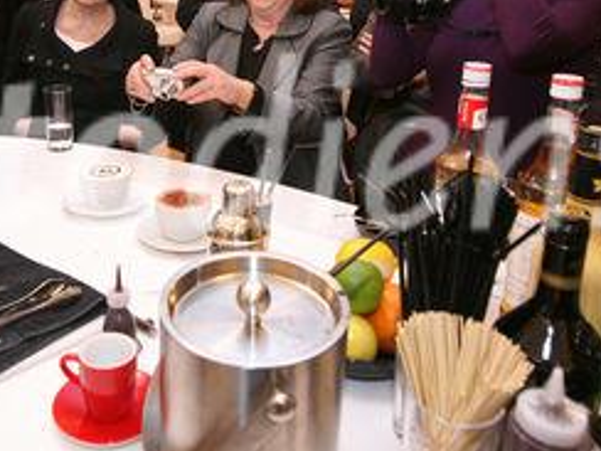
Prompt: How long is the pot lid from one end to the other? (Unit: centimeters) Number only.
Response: 14.2

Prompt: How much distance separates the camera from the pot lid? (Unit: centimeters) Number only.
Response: 63.3

